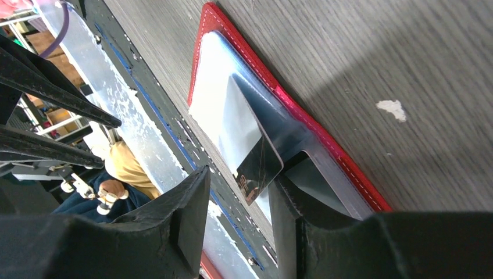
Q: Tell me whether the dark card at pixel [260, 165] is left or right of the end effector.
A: right
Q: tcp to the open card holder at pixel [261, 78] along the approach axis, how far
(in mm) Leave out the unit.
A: 19
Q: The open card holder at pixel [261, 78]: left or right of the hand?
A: right
